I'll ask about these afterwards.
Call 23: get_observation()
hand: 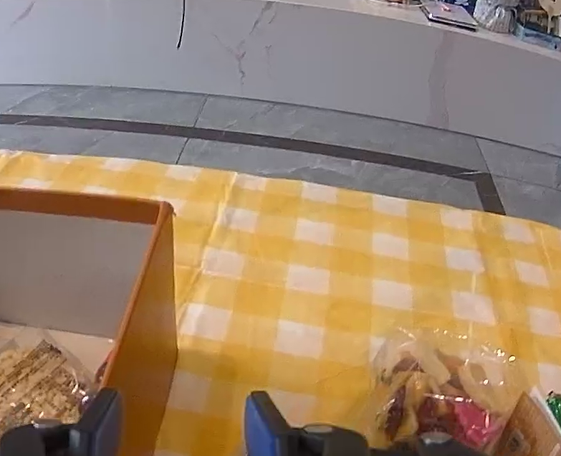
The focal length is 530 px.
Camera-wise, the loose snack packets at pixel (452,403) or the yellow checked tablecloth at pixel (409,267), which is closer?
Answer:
the loose snack packets
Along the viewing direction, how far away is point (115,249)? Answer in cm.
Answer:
27.0 cm
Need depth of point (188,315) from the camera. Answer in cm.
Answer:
34.7 cm
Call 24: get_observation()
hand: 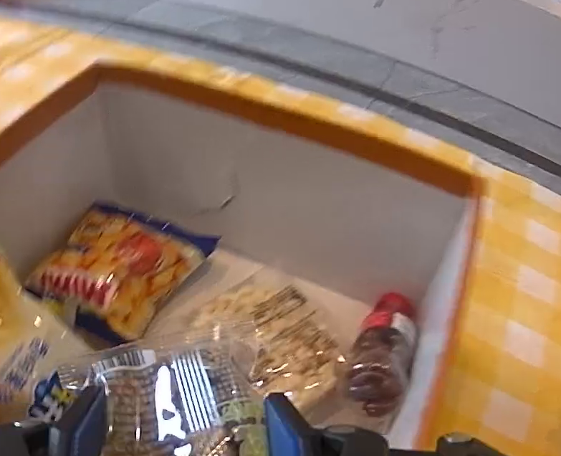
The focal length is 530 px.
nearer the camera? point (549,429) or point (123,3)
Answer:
point (549,429)
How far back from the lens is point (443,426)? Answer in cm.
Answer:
26.7 cm
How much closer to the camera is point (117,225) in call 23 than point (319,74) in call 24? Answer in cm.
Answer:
105.1 cm
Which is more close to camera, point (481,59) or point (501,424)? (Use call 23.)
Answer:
point (501,424)
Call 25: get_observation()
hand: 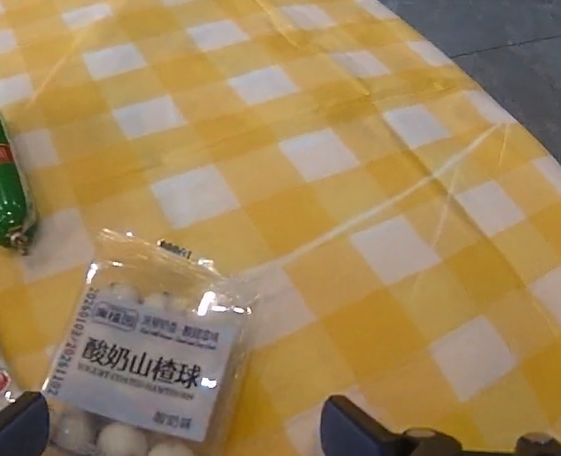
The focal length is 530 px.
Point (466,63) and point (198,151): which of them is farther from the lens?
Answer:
point (466,63)
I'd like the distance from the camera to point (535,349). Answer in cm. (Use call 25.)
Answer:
20.0 cm
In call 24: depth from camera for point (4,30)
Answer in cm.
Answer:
53.8 cm
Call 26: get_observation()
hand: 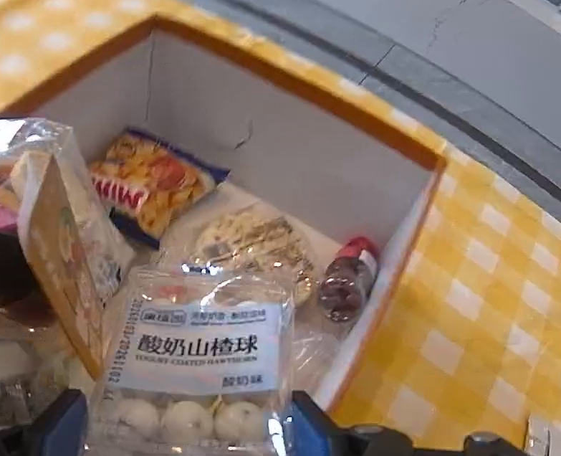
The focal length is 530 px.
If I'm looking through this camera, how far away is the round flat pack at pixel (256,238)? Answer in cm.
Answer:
34.5 cm
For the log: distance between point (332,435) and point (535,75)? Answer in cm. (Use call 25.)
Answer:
119.5 cm
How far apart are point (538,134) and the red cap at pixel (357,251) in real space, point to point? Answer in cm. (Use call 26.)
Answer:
131.5 cm
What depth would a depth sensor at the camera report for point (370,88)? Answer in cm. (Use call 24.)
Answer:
129.3 cm
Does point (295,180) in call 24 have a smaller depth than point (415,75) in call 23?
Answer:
yes
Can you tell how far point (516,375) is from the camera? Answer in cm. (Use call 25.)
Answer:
19.2 cm
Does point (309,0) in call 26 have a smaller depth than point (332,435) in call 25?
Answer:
no
